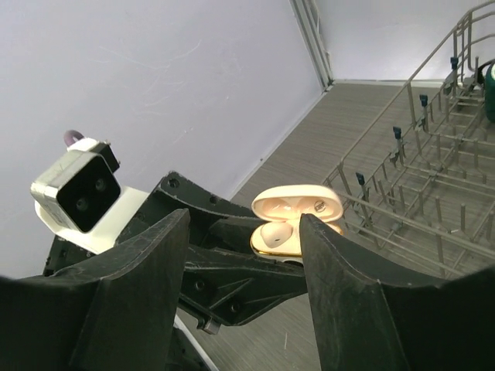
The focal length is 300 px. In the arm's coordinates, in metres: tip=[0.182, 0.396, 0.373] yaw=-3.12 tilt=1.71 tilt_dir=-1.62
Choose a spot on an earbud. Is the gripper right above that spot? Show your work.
Earbud: pixel (275, 233)
Where the gripper would land: (271, 256)
Gap right in the image ≈ 0.006 m
Gap up in the image ≈ 0.010 m
Image right, in the arm's axes = (cos(yaw), sin(yaw)) = (cos(-3.12), sin(-3.12)) = (-1.000, -0.022)
Image up, in the arm's axes = (-sin(yaw), cos(yaw)) = (0.022, -1.000)
Move = gap right × image right + gap up × image up = 0.006 × (-1.000, -0.022) + 0.010 × (0.022, -1.000) = (-0.006, -0.010) m
Goal = tip + move = (0.182, 0.396) + (-0.006, -0.010) = (0.176, 0.386) m
Length of the move = √((-0.006)² + (-0.010)²) = 0.012 m
Lined up (within 0.02 m)? 0.012 < 0.02, so yes
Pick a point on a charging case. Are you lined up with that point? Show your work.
Charging case: pixel (281, 205)
Where the gripper would land: (271, 256)
Gap right in the image ≈ 0.014 m
Gap up in the image ≈ 0.024 m
Image right, in the arm's axes = (cos(yaw), sin(yaw)) = (cos(-3.12), sin(-3.12)) = (-1.000, -0.022)
Image up, in the arm's axes = (-sin(yaw), cos(yaw)) = (0.022, -1.000)
Move = gap right × image right + gap up × image up = 0.014 × (-1.000, -0.022) + 0.024 × (0.022, -1.000) = (-0.013, -0.024) m
Goal = tip + move = (0.182, 0.396) + (-0.013, -0.024) = (0.169, 0.372) m
Length of the move = √((-0.013)² + (-0.024)²) = 0.027 m
Lined up (within 0.02 m)? 0.027 ≥ 0.02, so no
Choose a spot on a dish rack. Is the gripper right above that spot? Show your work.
Dish rack: pixel (418, 196)
Where the gripper would land: (271, 256)
Gap right in the image ≈ 0.141 m
Gap up in the image ≈ 0.254 m
Image right, in the arm's axes = (cos(yaw), sin(yaw)) = (cos(-3.12), sin(-3.12)) = (-1.000, -0.022)
Image up, in the arm's axes = (-sin(yaw), cos(yaw)) = (0.022, -1.000)
Move = gap right × image right + gap up × image up = 0.141 × (-1.000, -0.022) + 0.254 × (0.022, -1.000) = (-0.135, -0.257) m
Goal = tip + move = (0.182, 0.396) + (-0.135, -0.257) = (0.047, 0.139) m
Length of the move = √((-0.135)² + (-0.257)²) = 0.290 m
Lined up (within 0.02 m)? 0.290 ≥ 0.02, so no
